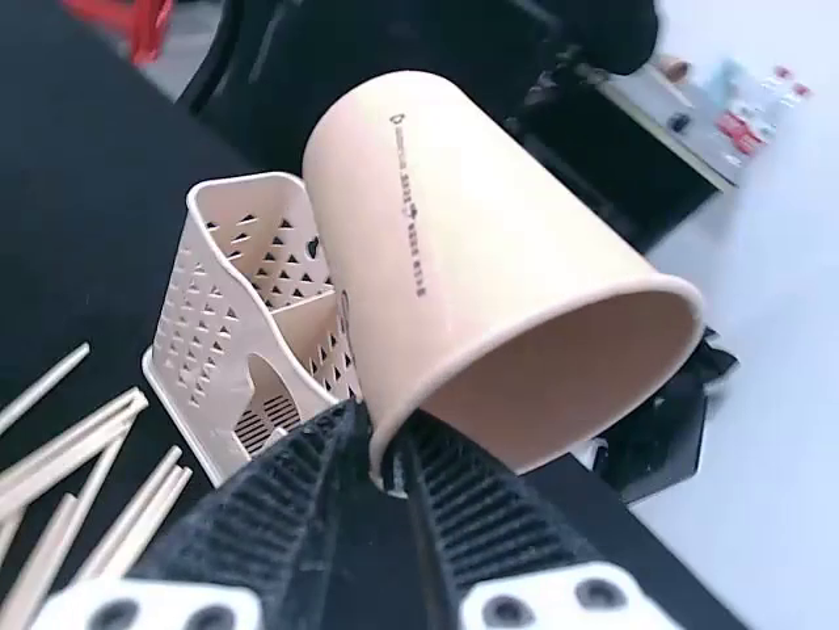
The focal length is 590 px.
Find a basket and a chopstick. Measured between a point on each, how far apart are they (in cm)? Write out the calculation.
Basket: at (205, 364), depth ≈ 38.3 cm
Chopstick: at (33, 475), depth ≈ 34.6 cm
Difference across the image ≈ 10.6 cm
Depth difference = 38.3 - 34.6 = 3.7 cm
Straight-line distance = √(difference across the image² + depth difference²) = √(10.6² + 3.7²) = 11.2 cm
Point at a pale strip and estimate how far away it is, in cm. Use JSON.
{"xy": [100, 557], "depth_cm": 33.7}
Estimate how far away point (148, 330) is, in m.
0.439
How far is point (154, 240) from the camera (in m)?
0.486
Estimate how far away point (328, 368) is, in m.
0.456
